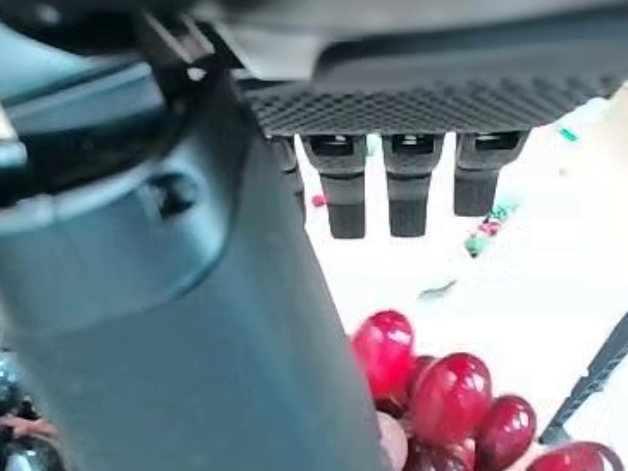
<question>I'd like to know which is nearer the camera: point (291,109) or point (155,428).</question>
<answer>point (155,428)</answer>
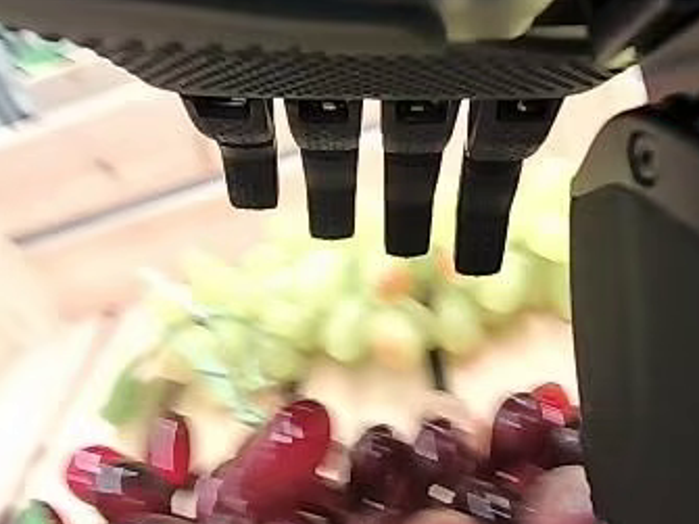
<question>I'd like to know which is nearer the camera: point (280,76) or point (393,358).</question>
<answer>point (280,76)</answer>
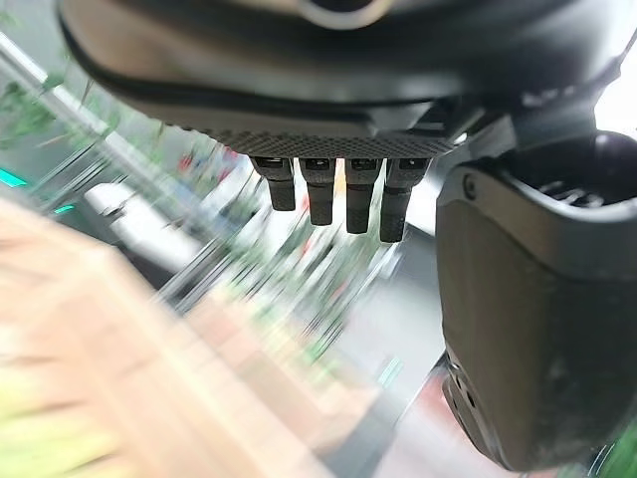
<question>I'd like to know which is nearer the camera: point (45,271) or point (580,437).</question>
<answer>point (580,437)</answer>
